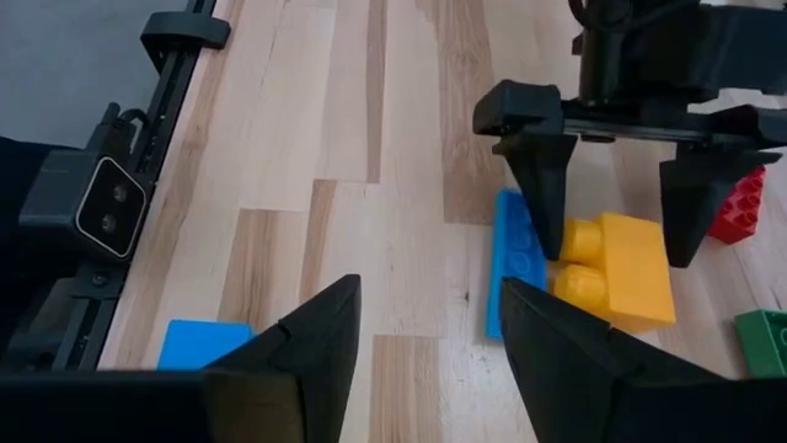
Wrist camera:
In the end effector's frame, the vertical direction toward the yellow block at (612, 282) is down.
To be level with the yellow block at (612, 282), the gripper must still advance 103 millimeters.
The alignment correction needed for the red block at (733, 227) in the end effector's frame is 220 millimeters right and 41 millimeters down.
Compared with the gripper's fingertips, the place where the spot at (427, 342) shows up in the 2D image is lower.
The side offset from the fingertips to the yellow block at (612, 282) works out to 114 millimeters right.
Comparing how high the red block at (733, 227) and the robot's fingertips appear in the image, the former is higher.
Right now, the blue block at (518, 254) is 152 millimeters from the gripper tips.
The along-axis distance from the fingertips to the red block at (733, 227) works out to 155 millimeters.
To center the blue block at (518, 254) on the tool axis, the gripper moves 66 millimeters right and 49 millimeters down.
